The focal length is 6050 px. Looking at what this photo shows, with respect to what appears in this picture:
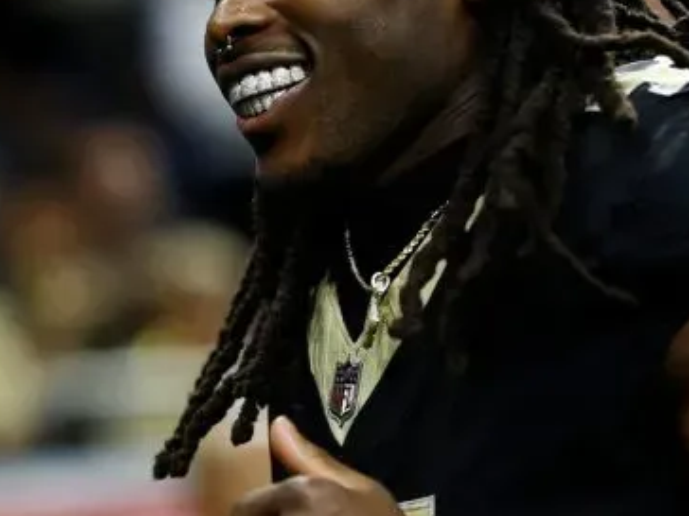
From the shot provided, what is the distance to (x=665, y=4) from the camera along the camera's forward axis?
5.80 metres

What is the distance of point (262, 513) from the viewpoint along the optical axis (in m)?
4.75

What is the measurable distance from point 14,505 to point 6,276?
3.15 meters

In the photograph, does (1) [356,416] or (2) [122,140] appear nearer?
(1) [356,416]

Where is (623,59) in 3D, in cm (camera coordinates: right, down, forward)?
(25, -18, 540)

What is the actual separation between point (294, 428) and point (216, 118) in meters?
13.3

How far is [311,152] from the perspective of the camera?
5267mm

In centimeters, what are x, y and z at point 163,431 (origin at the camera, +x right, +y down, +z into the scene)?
(-44, 42, 1473)

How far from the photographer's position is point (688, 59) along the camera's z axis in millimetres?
5157

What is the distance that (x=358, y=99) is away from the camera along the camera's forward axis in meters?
5.25

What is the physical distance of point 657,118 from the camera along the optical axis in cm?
506

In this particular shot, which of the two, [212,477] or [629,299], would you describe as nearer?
[629,299]

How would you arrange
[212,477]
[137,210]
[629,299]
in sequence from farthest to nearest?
[137,210]
[212,477]
[629,299]

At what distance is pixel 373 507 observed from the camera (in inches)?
187

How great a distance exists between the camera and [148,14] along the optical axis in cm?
1911

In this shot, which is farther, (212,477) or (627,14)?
(212,477)

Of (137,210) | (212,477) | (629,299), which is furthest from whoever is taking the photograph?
(137,210)

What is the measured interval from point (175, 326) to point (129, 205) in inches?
64.8

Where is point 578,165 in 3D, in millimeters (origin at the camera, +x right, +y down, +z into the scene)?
(196, -78, 5064)

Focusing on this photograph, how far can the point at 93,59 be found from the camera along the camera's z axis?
19.0m

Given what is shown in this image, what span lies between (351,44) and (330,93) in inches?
2.4

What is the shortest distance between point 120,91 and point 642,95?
13727mm

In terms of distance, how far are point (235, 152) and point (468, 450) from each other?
13.1 meters
